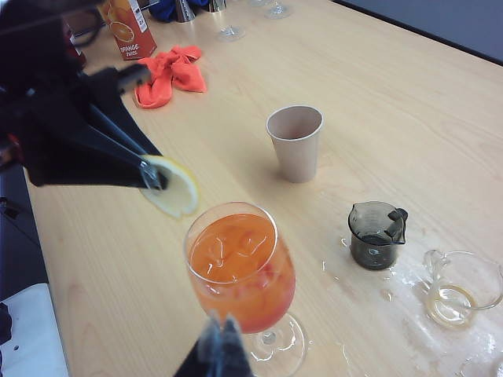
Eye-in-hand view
1. How far would the fingers have to move in a straight line to touch the goblet?
Approximately 15.4 cm.
2. Give the straight-line distance between the slice and the tool tip.
Approximately 13.5 cm.
